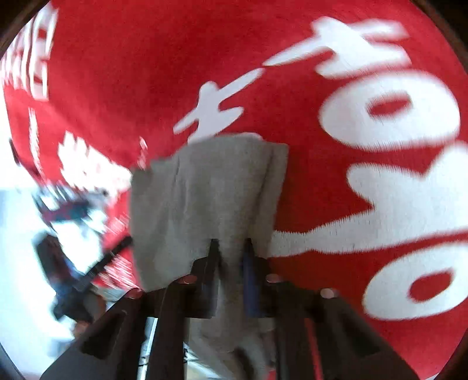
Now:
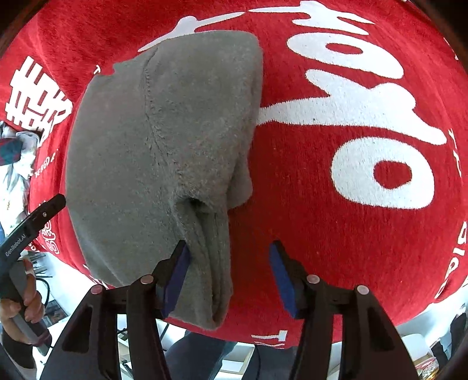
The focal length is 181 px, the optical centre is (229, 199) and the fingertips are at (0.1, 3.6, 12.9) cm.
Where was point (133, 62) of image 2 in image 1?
[164, 166]
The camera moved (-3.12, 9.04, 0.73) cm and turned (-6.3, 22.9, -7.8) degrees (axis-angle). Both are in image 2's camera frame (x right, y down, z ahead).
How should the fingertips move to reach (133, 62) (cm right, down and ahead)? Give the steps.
Same point in image 1: (164, 166)
Lens distortion: too large to triangulate
Depth: about 14.2 cm
Right of the camera: about -11.3 cm
Down from the camera: about -16.1 cm
Offset = (right, down, depth) - fingertips = (-11.3, -16.1, 14.2) - (0.1, 3.6, 12.9) = (-11.4, -19.7, 1.3) cm
If I closed now, would that point be between the fingertips? no
